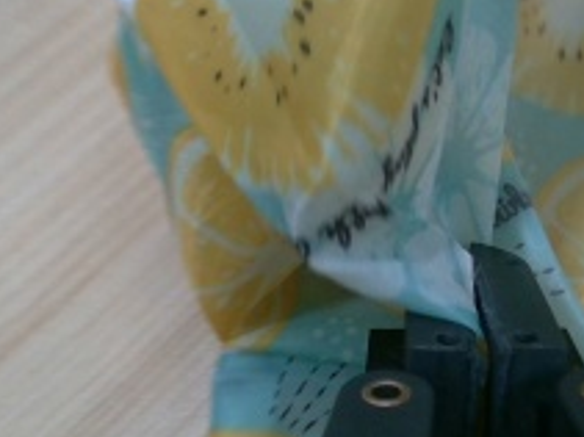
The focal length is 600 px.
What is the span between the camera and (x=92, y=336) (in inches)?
5.73

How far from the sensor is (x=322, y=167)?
82mm

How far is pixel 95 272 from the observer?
0.153 m

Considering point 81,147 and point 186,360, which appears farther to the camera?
point 81,147

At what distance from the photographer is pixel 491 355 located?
0.252 ft

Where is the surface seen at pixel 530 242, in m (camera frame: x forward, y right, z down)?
(0.107, 0.044, 0.004)

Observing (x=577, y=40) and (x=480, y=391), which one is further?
(x=577, y=40)

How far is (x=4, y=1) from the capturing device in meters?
0.209

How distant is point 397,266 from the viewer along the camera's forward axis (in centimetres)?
8.8

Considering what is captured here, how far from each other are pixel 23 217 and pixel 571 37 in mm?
140

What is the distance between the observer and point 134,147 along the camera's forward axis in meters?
0.168

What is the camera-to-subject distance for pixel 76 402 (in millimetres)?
139

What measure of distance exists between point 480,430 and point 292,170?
0.044 metres

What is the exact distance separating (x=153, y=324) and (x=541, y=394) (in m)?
0.094

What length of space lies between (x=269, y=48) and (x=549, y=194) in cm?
6.3

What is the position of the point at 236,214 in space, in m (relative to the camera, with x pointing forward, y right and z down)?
(0.096, -0.008, 0.000)

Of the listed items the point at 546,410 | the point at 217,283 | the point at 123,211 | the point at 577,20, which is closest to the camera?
the point at 546,410

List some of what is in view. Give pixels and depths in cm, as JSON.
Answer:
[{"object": "slit", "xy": [474, 294], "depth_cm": 8.9}]
